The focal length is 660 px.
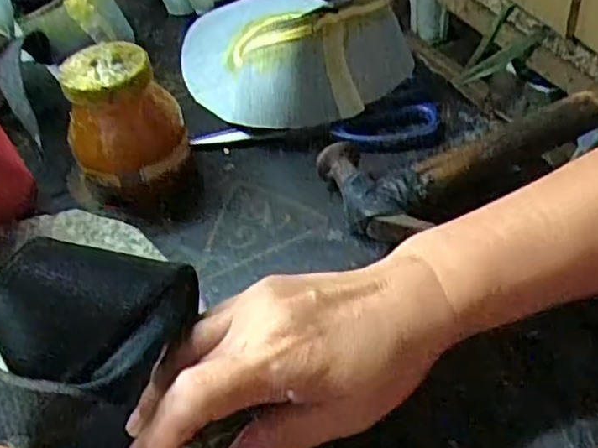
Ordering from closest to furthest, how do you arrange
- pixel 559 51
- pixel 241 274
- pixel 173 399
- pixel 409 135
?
1. pixel 173 399
2. pixel 241 274
3. pixel 409 135
4. pixel 559 51

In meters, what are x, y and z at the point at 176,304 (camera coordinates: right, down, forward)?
(-0.054, 0.036, 0.290)

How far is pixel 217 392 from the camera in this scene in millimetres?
247

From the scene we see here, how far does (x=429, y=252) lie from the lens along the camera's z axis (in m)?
0.301

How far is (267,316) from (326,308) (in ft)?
0.082

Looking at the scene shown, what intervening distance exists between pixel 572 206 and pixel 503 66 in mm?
976

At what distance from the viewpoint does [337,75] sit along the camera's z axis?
1.539 feet

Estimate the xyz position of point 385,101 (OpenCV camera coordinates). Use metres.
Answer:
(0.064, -0.090, 0.485)

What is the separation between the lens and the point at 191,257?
0.410m

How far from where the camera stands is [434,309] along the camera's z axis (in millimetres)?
285

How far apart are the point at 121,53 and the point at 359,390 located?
26.5 centimetres

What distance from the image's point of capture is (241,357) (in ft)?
0.846

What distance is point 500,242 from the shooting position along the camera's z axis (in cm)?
29.7

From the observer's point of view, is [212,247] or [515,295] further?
[212,247]

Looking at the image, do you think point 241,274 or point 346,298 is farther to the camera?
point 241,274

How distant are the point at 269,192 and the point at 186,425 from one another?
225 mm

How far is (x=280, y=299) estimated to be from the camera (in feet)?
0.912

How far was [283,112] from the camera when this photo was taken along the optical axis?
465mm

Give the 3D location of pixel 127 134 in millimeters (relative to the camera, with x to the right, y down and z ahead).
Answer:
(-109, -57, 418)

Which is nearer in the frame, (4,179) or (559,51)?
(4,179)

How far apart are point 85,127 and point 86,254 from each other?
0.149m

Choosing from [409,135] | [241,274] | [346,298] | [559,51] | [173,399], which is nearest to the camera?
[173,399]
